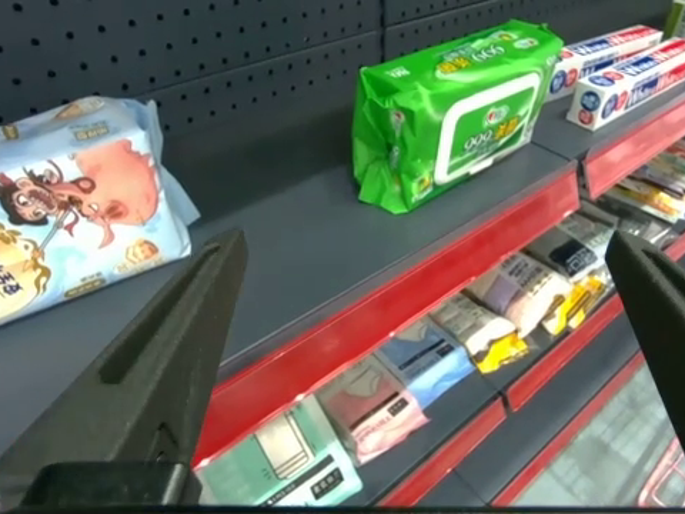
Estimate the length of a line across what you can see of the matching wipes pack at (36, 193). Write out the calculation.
True size ≈ 11.8 cm
Endpoints: (10, 124), (74, 295)
Size in the image = √((74 - 10)² + (295 - 124)²) = 183 px
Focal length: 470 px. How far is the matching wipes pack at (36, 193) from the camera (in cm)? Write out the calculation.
Distance from the camera = focal length · true size / size in the image = 470 · 11.8 / 183 = 30.3 cm
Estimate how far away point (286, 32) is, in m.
0.540
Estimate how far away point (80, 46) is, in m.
0.424
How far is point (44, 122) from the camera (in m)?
0.311
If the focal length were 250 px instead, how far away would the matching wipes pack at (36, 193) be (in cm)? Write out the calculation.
Distance from the camera = focal length · true size / size in the image = 250 · 11.8 / 183 = 16.1 cm
